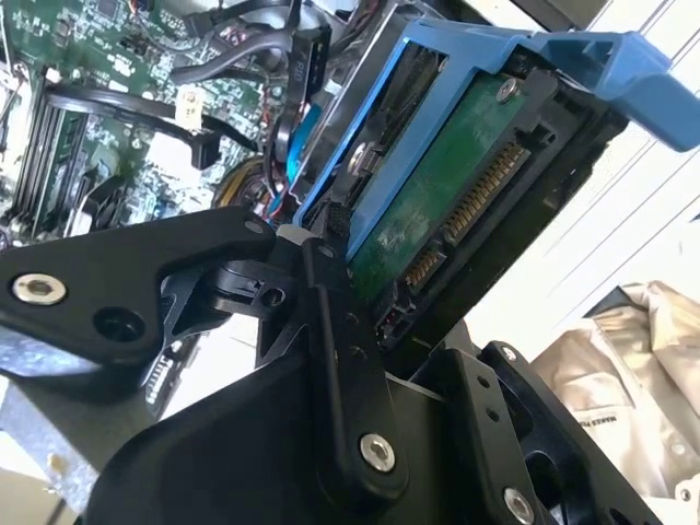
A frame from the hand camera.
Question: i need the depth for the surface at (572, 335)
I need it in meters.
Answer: It's roughly 0.733m from the lens.

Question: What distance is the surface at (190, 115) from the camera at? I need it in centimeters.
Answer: Roughly 23.1cm from the viewpoint.

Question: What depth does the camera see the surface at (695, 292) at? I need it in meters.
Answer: 0.737m, roughly.

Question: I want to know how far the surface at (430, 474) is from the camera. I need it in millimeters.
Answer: Its depth is about 74mm.

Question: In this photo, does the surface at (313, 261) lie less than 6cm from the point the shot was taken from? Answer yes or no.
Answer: No.

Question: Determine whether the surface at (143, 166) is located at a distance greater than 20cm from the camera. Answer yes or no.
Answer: Yes.

